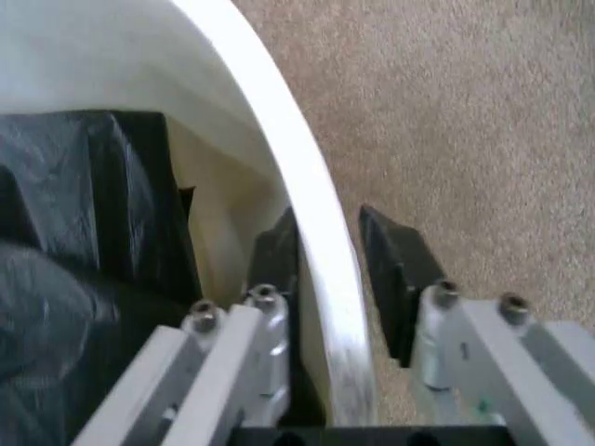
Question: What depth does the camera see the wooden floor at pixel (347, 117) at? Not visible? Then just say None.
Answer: None

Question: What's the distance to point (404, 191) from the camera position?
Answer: 323 millimeters

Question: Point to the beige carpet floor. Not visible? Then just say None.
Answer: (464, 122)

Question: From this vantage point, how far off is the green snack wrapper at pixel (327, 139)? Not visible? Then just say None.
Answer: None

